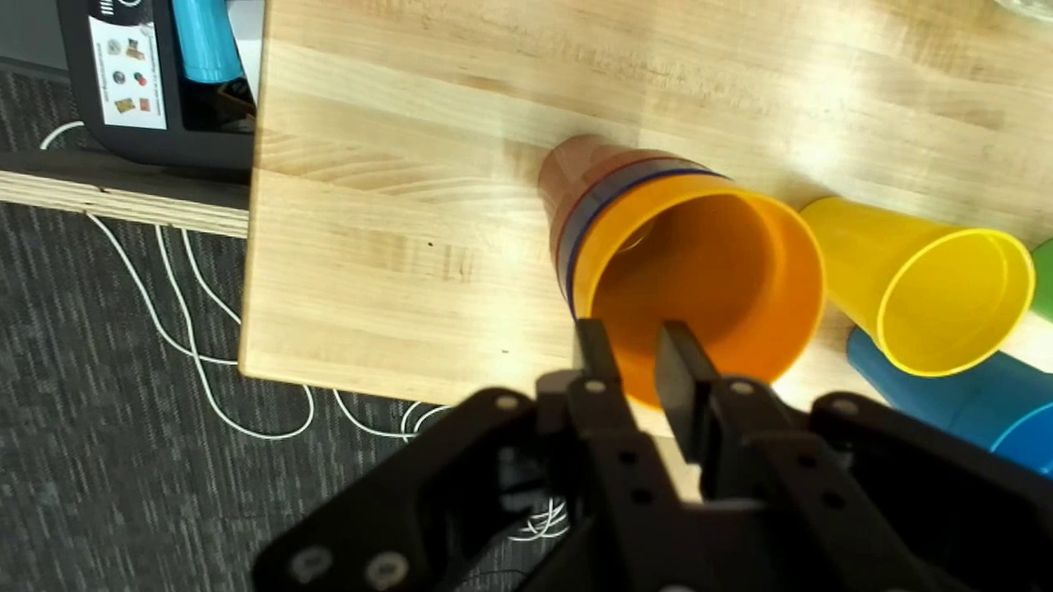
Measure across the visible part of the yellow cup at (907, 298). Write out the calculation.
Real size ~ 8.1 cm
Opposite edges: (894, 364), (924, 219)
Size in the image = sqrt((924 - 894)**2 + (364 - 219)**2) = 148 px
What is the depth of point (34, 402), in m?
1.505
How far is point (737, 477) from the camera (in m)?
0.112
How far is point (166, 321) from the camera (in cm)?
145.5
